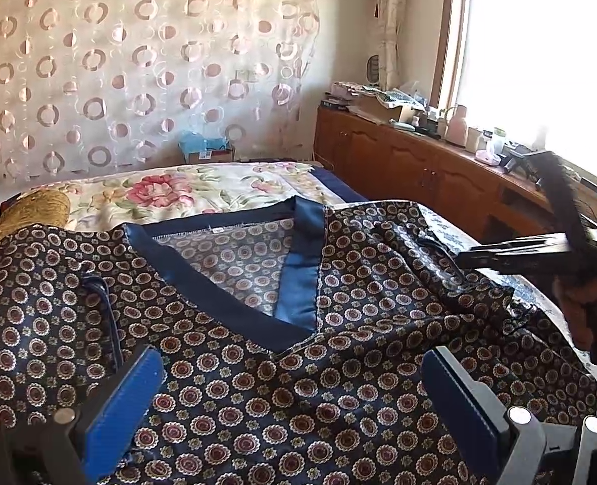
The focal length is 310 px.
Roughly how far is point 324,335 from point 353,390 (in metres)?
0.049

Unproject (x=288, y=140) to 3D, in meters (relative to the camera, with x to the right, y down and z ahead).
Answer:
(-0.074, -0.755, 2.220)

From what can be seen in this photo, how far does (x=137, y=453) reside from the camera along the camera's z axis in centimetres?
13.5

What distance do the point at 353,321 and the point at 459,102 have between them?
2.003 metres

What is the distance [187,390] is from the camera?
183 mm

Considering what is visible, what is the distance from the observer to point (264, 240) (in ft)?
1.136

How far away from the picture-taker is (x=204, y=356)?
0.208 meters

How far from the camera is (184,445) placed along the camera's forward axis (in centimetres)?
14.9

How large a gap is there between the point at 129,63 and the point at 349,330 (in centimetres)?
198.3

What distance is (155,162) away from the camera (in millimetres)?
1862

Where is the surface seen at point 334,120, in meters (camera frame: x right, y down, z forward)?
(0.257, -0.879, 2.108)

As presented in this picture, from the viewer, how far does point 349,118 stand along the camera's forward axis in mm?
1960

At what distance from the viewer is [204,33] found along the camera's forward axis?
156.8cm

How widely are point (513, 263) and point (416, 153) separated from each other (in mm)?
1503

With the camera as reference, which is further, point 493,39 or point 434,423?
point 493,39

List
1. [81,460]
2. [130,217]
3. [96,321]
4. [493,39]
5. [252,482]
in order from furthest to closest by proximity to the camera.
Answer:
1. [493,39]
2. [130,217]
3. [96,321]
4. [252,482]
5. [81,460]

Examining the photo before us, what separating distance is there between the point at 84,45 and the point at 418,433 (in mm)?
2164

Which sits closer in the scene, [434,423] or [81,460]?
[81,460]

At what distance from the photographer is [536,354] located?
21.3 centimetres

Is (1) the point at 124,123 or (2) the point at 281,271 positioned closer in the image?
(2) the point at 281,271

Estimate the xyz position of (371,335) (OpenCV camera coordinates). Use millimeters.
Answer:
(56, 70, 224)

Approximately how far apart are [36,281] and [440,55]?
2206mm

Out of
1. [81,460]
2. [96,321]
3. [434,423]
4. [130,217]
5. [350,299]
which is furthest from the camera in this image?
[130,217]
